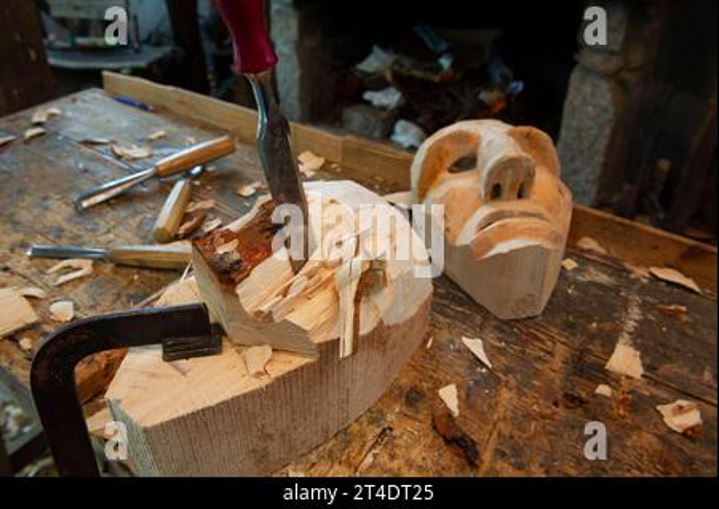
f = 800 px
A straight line from the surface at <127, 163> to the surface at <280, 254> would be 531 mm long.
Checking the surface at <280, 254> against the surface at <3, 29>, the farther from the camera turns out to be the surface at <3, 29>.
The surface at <127, 163> appears at a camera distance of 1223 mm.
Judging by eye, the metal chisel at <122, 254> is 985 mm from the camera.
